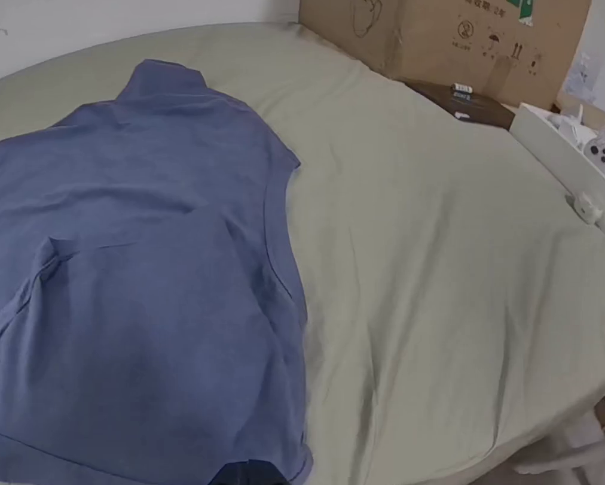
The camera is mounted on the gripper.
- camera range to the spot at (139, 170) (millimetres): 306
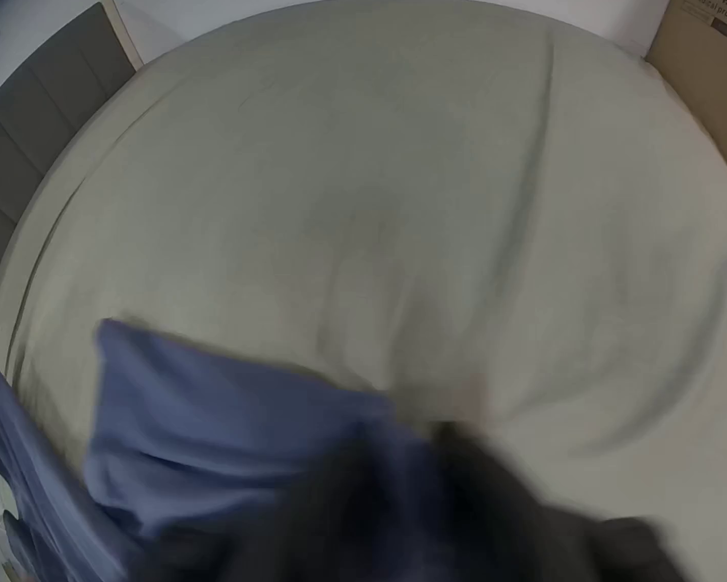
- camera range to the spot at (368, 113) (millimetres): 185
